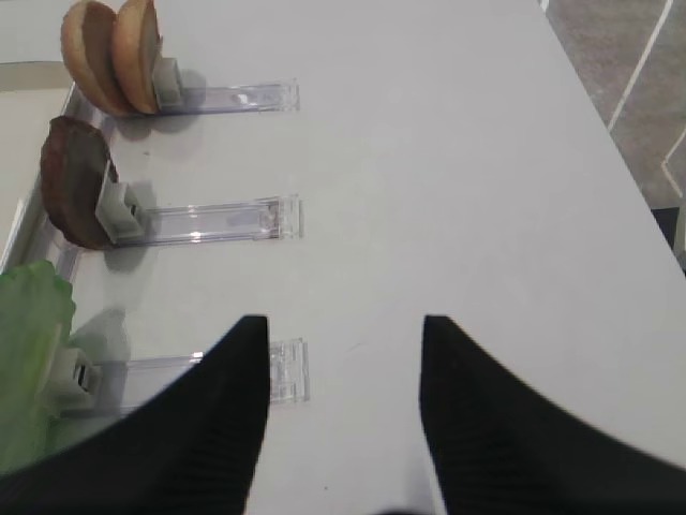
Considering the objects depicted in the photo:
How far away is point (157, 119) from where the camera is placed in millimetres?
445

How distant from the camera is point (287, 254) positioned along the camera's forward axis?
1.194 feet

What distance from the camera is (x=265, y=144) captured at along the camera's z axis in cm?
43.7

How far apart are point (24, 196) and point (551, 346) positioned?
0.378 m

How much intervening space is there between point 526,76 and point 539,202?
6.31 inches

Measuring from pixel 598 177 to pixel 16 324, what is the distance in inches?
16.07

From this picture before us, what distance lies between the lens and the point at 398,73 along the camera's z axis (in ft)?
1.644

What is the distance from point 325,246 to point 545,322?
155mm

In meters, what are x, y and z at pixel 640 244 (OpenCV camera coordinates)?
(0.214, 0.002, 0.384)

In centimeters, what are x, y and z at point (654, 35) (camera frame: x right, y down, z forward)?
(110.9, -73.9, 189.7)

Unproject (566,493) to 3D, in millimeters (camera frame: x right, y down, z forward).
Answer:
(23, 26, 55)

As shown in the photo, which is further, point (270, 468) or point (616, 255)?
point (616, 255)

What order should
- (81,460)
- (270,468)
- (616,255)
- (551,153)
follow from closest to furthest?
(81,460) < (270,468) < (616,255) < (551,153)

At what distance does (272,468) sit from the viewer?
0.280 m

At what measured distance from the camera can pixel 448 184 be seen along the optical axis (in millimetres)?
414

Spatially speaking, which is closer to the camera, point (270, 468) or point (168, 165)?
point (270, 468)

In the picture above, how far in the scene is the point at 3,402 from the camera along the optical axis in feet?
0.750

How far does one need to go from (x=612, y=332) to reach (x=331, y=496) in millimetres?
204

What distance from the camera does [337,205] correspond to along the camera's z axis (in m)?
0.396

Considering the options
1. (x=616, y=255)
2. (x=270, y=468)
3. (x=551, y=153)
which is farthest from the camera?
(x=551, y=153)

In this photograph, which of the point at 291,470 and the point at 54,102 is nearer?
the point at 291,470

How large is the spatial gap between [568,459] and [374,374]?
0.253 metres

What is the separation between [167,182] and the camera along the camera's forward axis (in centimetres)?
40.5
